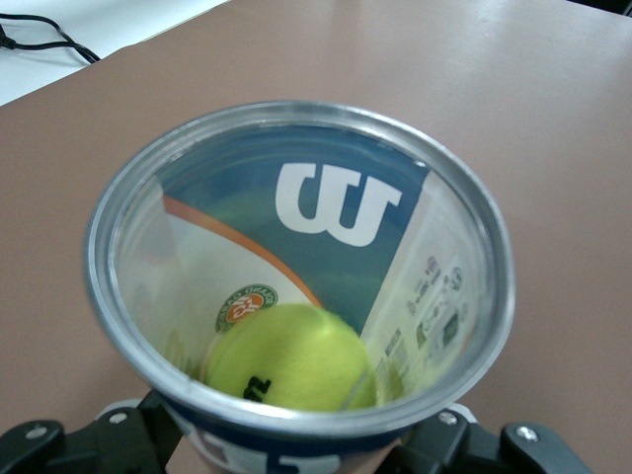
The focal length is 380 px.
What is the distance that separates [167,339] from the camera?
139mm

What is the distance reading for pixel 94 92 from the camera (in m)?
0.44

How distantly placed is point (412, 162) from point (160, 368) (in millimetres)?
100

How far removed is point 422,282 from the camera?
14.0 centimetres

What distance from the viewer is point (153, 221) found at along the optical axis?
123mm

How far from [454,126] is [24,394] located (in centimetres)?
47.5

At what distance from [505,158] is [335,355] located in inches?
14.34

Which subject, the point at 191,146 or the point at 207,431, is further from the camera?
the point at 191,146

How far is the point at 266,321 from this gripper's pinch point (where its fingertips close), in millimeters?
32

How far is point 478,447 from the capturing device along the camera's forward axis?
0.10 m

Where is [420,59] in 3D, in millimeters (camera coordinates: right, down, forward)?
(151, -272, 569)

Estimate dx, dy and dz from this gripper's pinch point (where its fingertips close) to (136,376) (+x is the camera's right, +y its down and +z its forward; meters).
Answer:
(-0.106, 0.024, 0.078)

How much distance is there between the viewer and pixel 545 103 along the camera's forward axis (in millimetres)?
523

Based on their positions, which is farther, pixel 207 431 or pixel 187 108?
pixel 187 108

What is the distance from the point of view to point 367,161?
140 millimetres

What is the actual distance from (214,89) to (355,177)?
0.38m

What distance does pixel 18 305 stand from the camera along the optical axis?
0.872 feet

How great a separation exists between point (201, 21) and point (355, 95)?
0.956 ft

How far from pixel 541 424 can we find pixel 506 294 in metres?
0.21

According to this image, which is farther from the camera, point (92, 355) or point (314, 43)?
point (314, 43)

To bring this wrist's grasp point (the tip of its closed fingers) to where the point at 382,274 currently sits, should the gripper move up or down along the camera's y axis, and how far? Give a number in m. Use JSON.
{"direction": "up", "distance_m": 0.049}

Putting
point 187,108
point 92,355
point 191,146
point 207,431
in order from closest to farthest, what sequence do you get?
point 207,431
point 191,146
point 92,355
point 187,108

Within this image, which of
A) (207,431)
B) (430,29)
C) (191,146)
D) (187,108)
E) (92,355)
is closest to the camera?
(207,431)

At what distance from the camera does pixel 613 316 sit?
30.8 centimetres

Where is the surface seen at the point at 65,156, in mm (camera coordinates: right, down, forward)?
(-244, -82, 366)

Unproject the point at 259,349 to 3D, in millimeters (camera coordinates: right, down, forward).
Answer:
(-26, 48, 169)

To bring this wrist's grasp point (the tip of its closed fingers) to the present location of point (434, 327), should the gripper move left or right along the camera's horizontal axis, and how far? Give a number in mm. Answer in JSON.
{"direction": "right", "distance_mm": 49}
